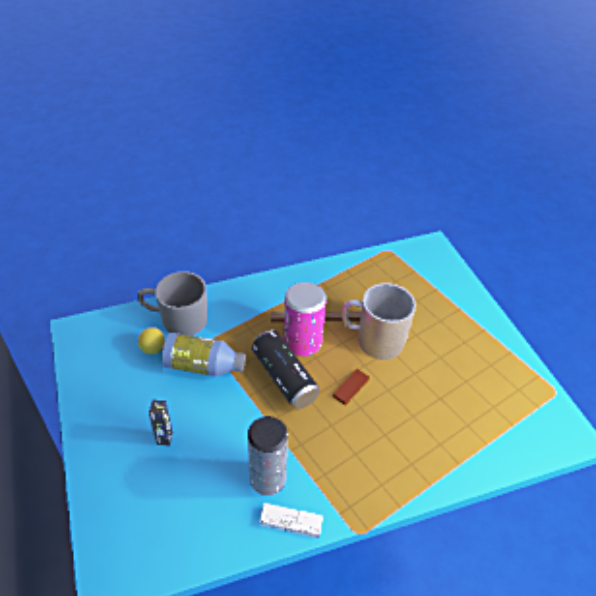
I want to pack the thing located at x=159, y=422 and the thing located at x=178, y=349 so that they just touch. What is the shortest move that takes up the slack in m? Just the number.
0.10
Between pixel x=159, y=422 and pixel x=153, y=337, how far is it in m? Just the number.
0.18
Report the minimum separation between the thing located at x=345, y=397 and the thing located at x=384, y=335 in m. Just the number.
0.04
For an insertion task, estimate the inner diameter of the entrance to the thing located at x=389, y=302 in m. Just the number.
0.08
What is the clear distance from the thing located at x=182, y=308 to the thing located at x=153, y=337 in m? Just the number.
0.02
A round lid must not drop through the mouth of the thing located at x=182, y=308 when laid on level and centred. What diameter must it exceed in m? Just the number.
0.08
